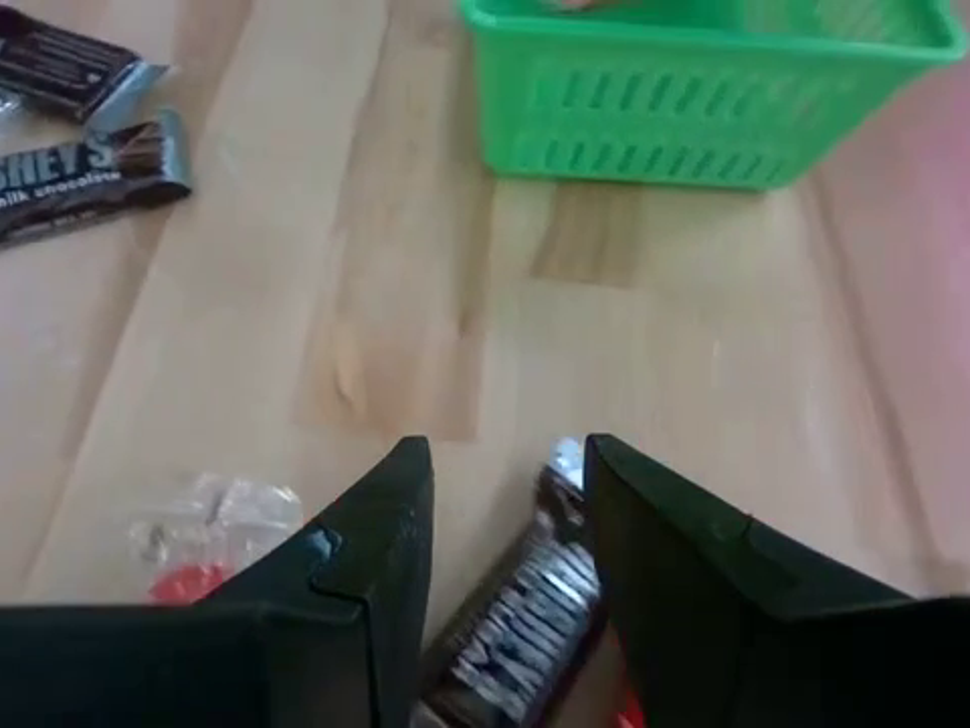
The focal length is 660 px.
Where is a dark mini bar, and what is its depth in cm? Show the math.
Location: (526, 595)
Opposite edges: (482, 579), (591, 648)
Size in the image = sqrt((591 - 482)^2 + (648 - 579)^2) = 129 px
Real size ≈ 2.4 cm
Distance from the camera = focal length * real size / size in the image = 660 * 2.4 / 129 = 12.3 cm
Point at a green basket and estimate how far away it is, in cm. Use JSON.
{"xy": [708, 83], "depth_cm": 15.0}
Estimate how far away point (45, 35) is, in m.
0.195
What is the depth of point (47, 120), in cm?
18.4
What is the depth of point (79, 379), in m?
0.151
